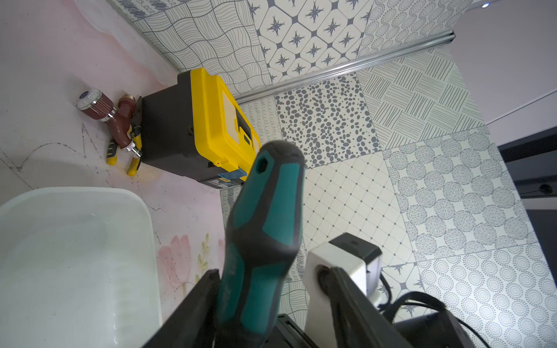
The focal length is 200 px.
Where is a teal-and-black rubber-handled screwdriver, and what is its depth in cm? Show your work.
Location: (264, 226)
Opposite edges: (225, 241), (298, 250)
Apparent size = √((298 - 225)² + (250 - 241)²) = 74 px
Real size ≈ 2.9 cm
Depth = focal length · real size / apparent size = 200 · 2.9 / 74 = 7.8 cm
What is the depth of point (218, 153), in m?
0.38
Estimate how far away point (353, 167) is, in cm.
71.8
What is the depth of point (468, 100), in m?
0.68
